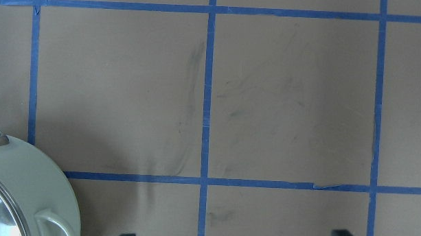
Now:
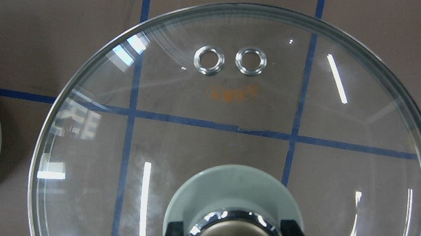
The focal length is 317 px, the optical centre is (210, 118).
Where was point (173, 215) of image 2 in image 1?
moved
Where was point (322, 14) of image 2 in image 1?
[383, 60]
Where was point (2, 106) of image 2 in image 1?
[77, 189]
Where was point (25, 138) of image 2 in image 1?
[101, 218]
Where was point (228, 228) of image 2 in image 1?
out of view
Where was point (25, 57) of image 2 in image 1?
[96, 139]
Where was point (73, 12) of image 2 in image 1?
[140, 90]
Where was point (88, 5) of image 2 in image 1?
[153, 81]
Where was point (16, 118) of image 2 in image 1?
[91, 199]
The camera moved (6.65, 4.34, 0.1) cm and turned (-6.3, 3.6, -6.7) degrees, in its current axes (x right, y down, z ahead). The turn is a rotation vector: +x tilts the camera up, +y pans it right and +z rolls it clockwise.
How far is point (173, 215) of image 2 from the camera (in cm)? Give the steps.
Match in image 1: it moved, so can't triangulate
Estimated depth ≈ 15.4 cm
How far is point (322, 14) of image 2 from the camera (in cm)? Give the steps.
Match in image 1: (383, 60)
Lens distortion: small
Without the rotation = (383, 60) rotated by (6.3, -3.6, 6.7) degrees = (369, 45)
Disparity in x = 369 - 322 = 47 px
Pixels from centre = 369 - 210 = 159 px
Depth = (focal length · move right - pixels from centre · move ahead) / disparity = (317 · 6.65 - 159 · 0.1) / 47 = (2108.05 - 15.9) / 47 = 2092.15 / 47 = 44.5 cm
